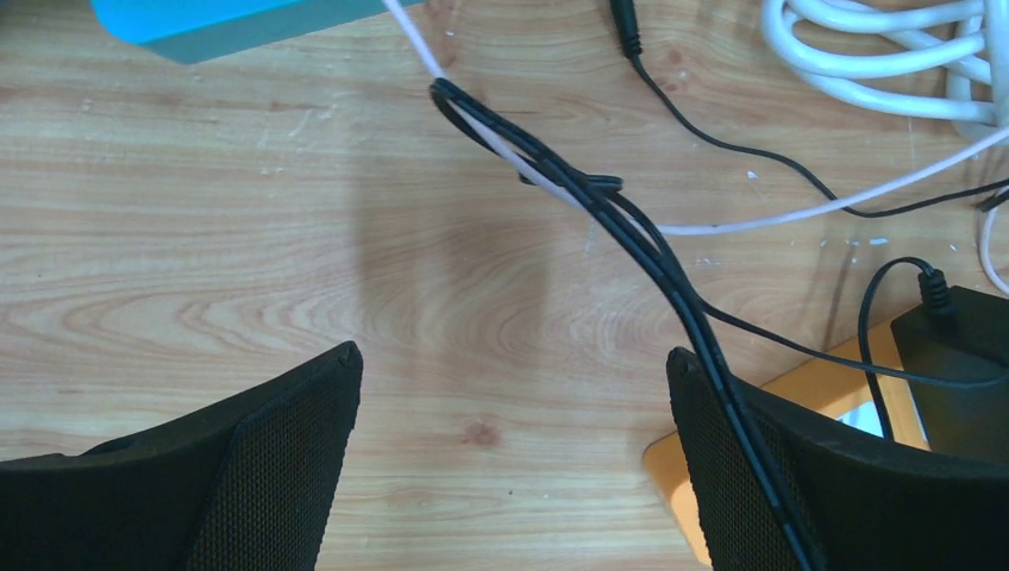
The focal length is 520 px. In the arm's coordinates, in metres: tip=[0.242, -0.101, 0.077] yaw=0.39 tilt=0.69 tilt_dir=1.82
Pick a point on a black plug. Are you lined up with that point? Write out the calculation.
Black plug: pixel (632, 48)
Where the gripper would land if it went straight down: (494, 303)
Offset right in the picture: about 0.050 m
Offset up in the picture: about 0.101 m
Picture right, in the arm's axes = (cos(yaw), sin(yaw)) = (cos(0.39), sin(0.39)) = (0.925, 0.380)
Picture up, in the arm's axes = (-sin(yaw), cos(yaw)) = (-0.380, 0.925)
Move = offset right * picture right + offset up * picture up = 0.050 * (0.925, 0.380) + 0.101 * (-0.380, 0.925) = (0.008, 0.112) m
Target = tip + move = (0.242, -0.101) + (0.008, 0.112) = (0.250, 0.011) m
Length of the move = sqrt(0.008^2 + 0.112^2) = 0.112 m
Lined up (within 0.02 m)? 0.112 >= 0.02, so no
